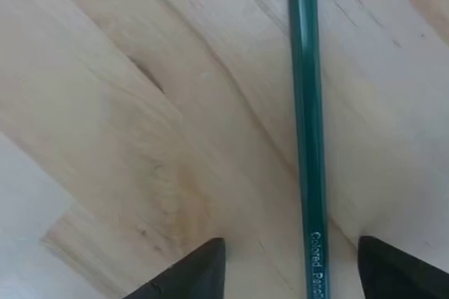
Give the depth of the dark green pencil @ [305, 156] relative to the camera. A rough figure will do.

~10 cm.

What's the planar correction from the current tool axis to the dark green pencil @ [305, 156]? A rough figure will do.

0 cm right, then 3 cm up.

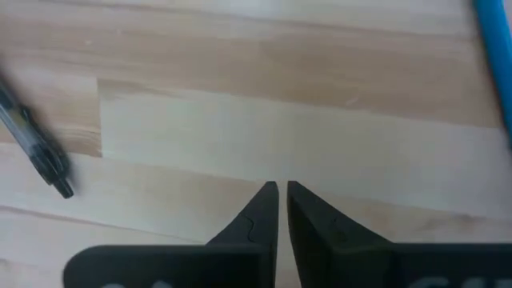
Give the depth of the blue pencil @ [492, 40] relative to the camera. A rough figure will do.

~10 cm.

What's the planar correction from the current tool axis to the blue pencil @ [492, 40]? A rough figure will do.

9 cm right, then 6 cm up.

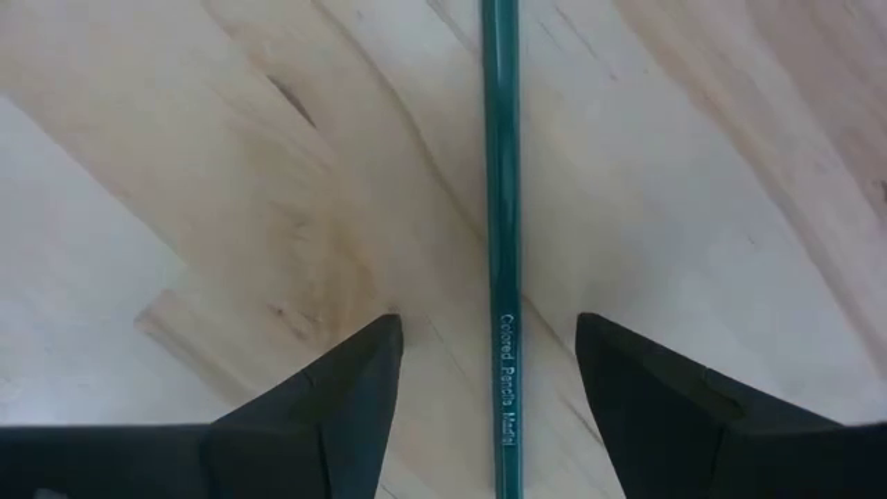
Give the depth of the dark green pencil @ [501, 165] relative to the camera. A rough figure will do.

~10 cm.

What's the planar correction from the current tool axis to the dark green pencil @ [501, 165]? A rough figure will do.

0 cm right, then 4 cm up.

